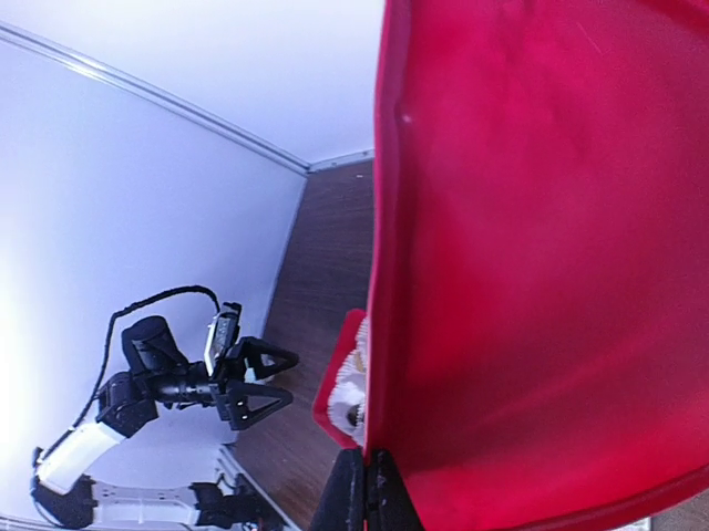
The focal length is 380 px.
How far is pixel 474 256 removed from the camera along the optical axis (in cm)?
14.2

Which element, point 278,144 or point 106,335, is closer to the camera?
point 106,335

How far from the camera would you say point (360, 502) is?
0.222 feet

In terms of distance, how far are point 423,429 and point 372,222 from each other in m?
0.549

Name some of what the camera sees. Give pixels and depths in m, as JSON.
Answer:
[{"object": "lid", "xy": [532, 254], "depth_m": 0.145}]

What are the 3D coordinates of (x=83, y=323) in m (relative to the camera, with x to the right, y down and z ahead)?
(-0.556, 0.122, 0.608)

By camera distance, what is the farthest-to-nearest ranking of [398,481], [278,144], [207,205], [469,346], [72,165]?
[278,144] > [207,205] > [72,165] > [469,346] > [398,481]

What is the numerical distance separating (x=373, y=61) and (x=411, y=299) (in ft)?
1.487

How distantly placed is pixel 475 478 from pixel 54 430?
850mm

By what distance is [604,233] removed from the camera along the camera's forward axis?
14.6 centimetres

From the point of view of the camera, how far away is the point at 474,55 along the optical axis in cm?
14.8

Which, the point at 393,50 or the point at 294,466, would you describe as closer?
the point at 393,50

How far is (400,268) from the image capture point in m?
0.137

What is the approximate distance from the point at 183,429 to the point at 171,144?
0.650 metres

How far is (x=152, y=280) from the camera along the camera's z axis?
27.76 inches

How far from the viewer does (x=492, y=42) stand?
14.9 cm

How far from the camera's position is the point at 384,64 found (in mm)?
136

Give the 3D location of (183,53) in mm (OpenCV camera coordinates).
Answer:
(-306, -363, 532)
